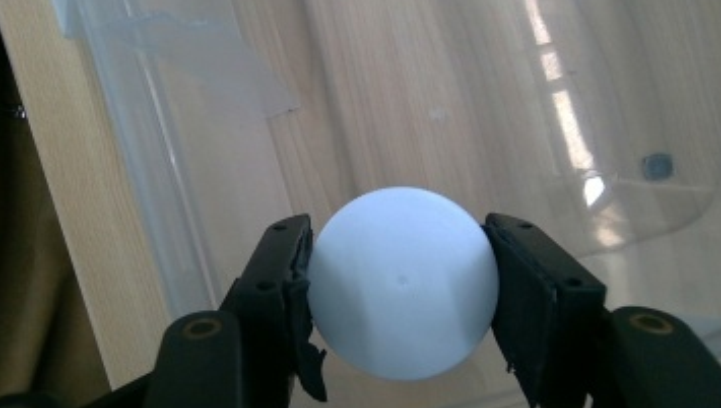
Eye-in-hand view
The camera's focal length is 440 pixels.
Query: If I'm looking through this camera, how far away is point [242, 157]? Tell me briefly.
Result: Looking through the camera, point [242, 157] is about 18.6 cm away.
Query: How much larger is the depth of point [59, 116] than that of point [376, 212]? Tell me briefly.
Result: The additional distance from the camera to point [59, 116], beyond point [376, 212], is 10.1 cm.
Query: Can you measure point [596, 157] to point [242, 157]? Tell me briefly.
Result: The distance from point [596, 157] to point [242, 157] is 14.5 cm.
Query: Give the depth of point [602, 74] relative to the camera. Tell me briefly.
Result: In camera coordinates, point [602, 74] has a depth of 17.7 cm.
